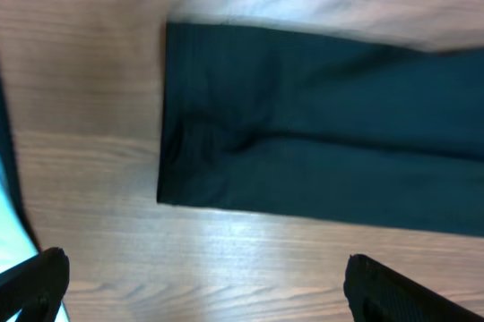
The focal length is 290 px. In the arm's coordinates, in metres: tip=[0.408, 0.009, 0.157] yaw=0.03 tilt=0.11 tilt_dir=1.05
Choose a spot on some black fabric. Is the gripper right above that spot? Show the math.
Black fabric: pixel (328, 128)
Going straight down, the gripper lands at: (197, 133)
Error right in the image ~ 0.113 m
Error up in the image ~ 0.004 m
Image right, in the arm's axes = (cos(yaw), sin(yaw)) = (cos(0.03), sin(0.03)) = (1.000, 0.030)
Image up, in the arm's axes = (-sin(yaw), cos(yaw)) = (-0.030, 1.000)
Move = error right * image right + error up * image up = 0.113 * (1.000, 0.030) + 0.004 * (-0.030, 1.000) = (0.113, 0.007) m
New position = tip + move = (0.408, 0.009) + (0.113, 0.007) = (0.521, 0.016) m
Distance to move = sqrt(0.113**2 + 0.007**2) = 0.113 m
Lined up (within 0.02 m)? 0.113 >= 0.02, so no
